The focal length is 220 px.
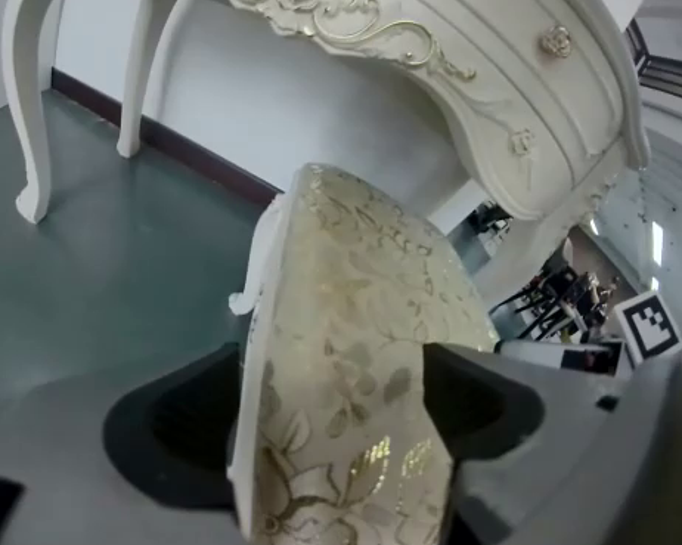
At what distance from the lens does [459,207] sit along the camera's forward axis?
0.668 metres

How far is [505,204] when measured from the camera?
0.714 ft

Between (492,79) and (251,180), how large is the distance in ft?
2.421

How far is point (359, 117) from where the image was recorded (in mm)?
530

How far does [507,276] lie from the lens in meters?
0.322

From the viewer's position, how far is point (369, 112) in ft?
1.700

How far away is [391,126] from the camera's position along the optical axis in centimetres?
53.8

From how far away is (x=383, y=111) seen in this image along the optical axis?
51.1 cm

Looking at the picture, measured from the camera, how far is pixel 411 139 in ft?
1.834

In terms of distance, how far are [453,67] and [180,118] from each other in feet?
2.708

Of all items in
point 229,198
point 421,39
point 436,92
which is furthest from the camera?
point 229,198

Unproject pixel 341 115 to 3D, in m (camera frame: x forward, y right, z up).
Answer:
(0.531, 0.002, 0.438)

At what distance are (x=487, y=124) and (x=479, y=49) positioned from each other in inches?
2.85

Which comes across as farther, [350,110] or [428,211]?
[428,211]

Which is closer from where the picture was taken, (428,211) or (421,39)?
(421,39)

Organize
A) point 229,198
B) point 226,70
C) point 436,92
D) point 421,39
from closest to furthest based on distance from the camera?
point 421,39
point 436,92
point 226,70
point 229,198

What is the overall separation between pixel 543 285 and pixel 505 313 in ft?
1.384

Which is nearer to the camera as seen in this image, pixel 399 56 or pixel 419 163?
pixel 399 56

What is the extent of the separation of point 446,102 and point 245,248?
65.3 centimetres

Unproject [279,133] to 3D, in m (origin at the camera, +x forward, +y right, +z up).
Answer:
(0.581, -0.189, 0.417)

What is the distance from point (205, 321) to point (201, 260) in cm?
17.4

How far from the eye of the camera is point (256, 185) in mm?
711

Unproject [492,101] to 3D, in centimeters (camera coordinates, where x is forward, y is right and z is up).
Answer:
(14.7, 14.4, 15.5)
